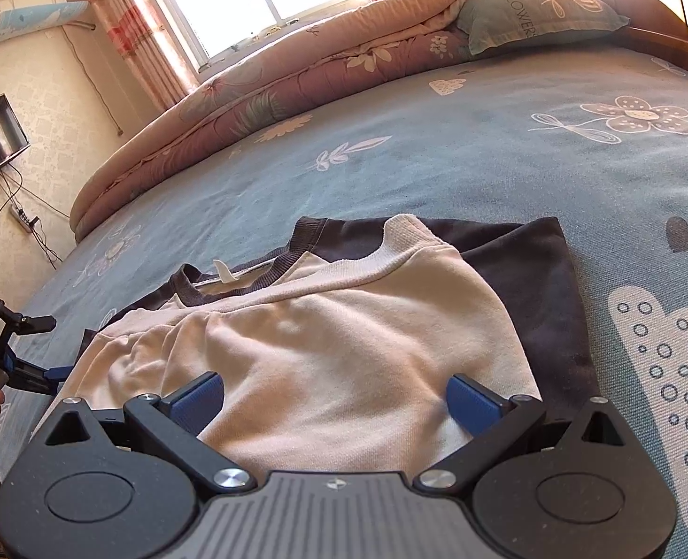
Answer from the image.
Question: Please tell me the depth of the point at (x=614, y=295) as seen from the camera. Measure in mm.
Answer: Approx. 148 mm

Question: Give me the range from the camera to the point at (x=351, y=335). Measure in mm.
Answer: Approx. 170 mm

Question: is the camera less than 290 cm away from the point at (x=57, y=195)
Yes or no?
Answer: Yes

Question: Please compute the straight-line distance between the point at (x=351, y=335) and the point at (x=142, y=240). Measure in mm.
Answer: Approx. 575 mm

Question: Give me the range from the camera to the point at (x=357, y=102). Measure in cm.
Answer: Approx. 70.3 cm

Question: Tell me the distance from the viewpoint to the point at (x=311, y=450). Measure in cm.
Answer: Approx. 13.6 cm

